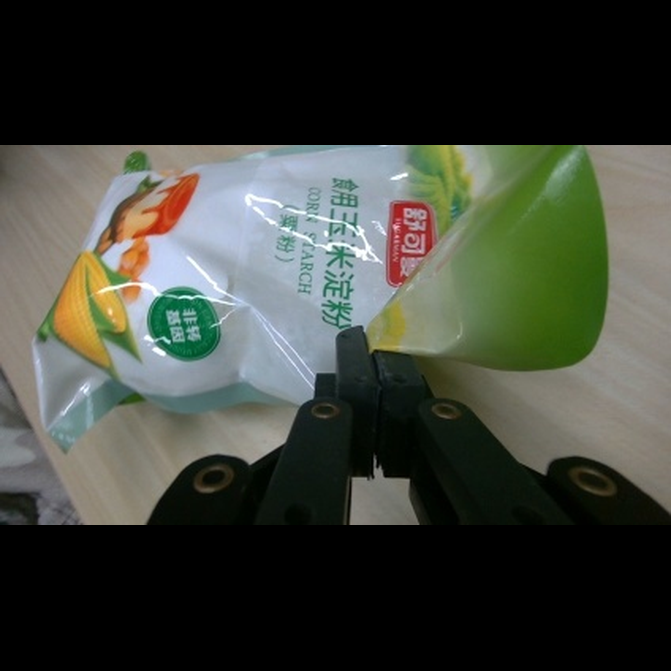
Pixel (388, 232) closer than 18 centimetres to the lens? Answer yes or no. yes
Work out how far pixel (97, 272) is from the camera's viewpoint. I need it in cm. 13.4 centimetres
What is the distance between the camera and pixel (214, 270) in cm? 11.2 centimetres
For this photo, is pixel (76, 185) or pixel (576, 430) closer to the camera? pixel (576, 430)
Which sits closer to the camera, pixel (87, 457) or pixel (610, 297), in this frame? pixel (610, 297)
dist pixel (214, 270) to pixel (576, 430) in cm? 13.5 centimetres
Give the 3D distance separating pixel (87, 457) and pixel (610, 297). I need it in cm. 24.3 centimetres
